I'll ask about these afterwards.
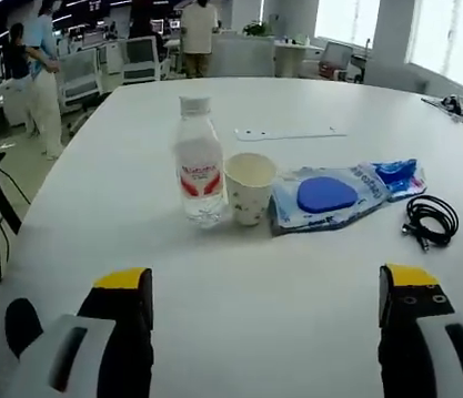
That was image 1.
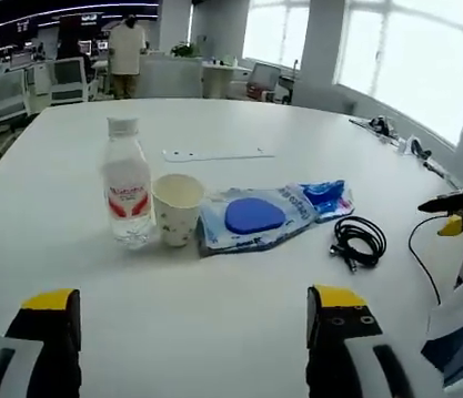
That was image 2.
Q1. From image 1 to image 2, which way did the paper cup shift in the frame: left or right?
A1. Left

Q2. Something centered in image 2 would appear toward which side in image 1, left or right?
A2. Right

